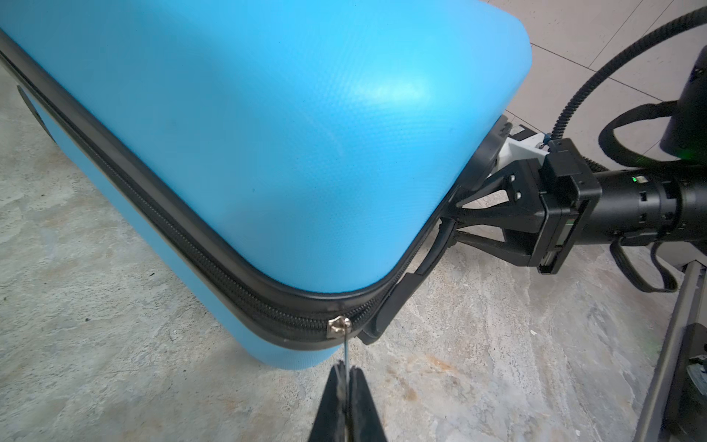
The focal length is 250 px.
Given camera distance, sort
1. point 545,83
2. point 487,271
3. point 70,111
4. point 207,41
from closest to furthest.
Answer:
point 207,41, point 70,111, point 487,271, point 545,83

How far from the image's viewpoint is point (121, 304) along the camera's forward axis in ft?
0.646

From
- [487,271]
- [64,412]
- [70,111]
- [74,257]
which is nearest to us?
[70,111]

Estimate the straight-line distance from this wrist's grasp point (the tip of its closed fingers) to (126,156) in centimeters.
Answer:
12.1

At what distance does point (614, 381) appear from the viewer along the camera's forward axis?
25.7 centimetres

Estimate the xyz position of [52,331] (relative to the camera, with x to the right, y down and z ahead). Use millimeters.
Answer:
(-208, 65, 176)

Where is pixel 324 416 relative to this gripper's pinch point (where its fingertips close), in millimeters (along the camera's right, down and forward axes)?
(-4, -6, -28)

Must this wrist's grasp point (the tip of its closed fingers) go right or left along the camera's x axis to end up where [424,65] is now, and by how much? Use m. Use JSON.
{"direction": "right", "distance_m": 0.022}

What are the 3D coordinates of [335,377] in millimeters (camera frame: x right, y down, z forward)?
(-2, 43, 79)

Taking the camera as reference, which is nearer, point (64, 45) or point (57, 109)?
point (64, 45)

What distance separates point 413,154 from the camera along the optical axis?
0.214 feet

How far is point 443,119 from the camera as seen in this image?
6.6 cm

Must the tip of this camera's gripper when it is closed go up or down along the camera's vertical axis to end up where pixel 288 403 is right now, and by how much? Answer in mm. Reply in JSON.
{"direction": "down", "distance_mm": 64}

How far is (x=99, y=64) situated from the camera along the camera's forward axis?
0.286ft

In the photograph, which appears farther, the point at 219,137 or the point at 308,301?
the point at 308,301

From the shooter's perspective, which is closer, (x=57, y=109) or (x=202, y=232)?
(x=202, y=232)

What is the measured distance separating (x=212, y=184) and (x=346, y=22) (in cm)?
5.7

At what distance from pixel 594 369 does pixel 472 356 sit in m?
0.145

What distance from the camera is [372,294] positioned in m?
0.101

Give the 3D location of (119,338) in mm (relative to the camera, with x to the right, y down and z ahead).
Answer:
(-165, 72, 183)

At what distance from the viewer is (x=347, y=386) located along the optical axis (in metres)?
0.077

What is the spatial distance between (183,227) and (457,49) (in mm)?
111

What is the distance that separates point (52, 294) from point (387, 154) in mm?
276

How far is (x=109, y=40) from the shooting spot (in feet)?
0.258

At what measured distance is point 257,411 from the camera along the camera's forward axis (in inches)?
6.84

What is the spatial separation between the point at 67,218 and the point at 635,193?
1.582 ft

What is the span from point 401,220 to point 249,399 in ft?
0.568
